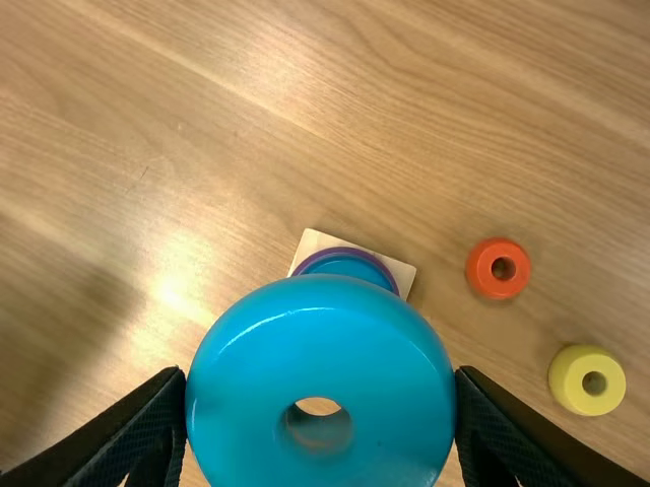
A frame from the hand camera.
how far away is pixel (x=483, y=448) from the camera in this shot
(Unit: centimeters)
Around 7.9 centimeters.
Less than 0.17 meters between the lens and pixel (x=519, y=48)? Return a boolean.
false
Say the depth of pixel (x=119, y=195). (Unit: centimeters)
I'd estimate 30.0 centimeters.
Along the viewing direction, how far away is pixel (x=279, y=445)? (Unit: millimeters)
Somewhere near 85 millimeters.
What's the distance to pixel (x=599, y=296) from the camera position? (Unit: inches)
It's 11.4 inches away.
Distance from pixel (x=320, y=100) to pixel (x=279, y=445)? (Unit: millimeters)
About 261 millimeters, straight-line.
